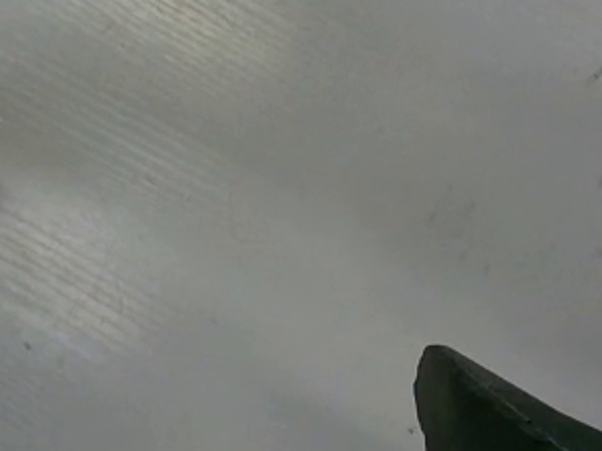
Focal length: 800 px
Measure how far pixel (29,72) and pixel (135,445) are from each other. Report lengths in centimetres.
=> 16.3 centimetres
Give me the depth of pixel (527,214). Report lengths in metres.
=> 0.312 metres
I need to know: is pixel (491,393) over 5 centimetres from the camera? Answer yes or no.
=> yes
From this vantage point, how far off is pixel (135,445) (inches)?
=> 13.0 inches
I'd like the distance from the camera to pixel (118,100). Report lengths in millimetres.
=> 322 millimetres
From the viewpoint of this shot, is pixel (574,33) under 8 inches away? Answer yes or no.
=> no
